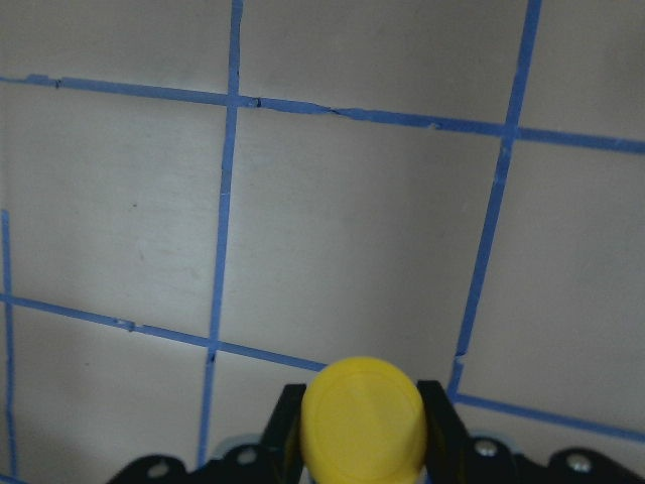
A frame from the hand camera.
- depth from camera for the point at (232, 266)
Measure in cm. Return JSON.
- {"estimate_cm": 45.8}
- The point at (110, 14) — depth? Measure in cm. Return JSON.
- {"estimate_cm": 42.8}
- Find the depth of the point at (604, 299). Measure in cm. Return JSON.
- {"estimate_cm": 39.2}
